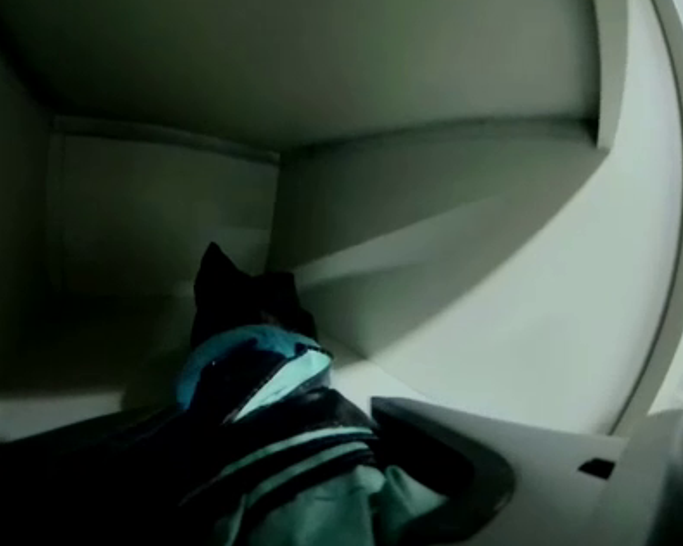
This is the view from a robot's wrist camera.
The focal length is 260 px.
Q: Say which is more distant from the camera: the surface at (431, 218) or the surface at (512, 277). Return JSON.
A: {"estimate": "surface at (431, 218)"}
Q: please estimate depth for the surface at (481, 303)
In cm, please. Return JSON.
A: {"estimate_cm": 19.1}
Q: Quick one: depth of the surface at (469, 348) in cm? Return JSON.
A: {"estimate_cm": 19.5}
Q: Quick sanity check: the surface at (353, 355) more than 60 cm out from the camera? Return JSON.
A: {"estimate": false}
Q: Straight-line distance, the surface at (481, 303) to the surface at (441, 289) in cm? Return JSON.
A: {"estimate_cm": 3.3}
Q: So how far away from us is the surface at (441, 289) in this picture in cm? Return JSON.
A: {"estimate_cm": 21.2}
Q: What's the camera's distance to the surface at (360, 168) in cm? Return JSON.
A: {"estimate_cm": 26.6}
